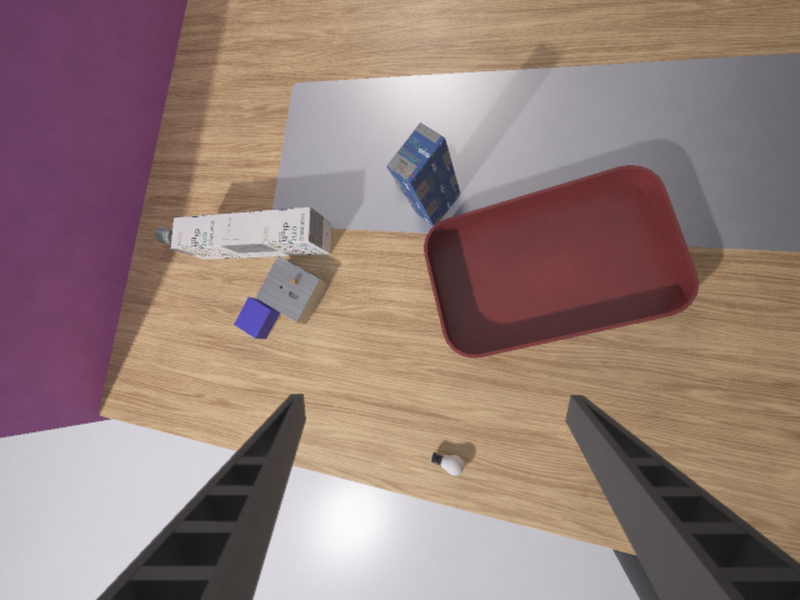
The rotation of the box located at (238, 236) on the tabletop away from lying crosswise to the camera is 1 degree.
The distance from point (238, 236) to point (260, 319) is 0.117 m.
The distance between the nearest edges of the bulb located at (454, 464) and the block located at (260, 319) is 0.286 m.
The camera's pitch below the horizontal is 73 degrees.
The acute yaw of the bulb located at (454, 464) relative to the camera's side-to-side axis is 16 degrees.
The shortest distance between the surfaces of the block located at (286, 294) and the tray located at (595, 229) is 0.150 m.
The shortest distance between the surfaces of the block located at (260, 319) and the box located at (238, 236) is 0.064 m.
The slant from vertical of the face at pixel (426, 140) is 90 degrees.
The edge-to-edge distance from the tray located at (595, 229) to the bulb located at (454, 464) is 0.120 m.
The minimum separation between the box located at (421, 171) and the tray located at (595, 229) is 0.013 m.
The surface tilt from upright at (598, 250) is 90 degrees.
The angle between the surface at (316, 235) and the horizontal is 90 degrees.
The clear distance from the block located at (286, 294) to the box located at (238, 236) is 0.006 m.
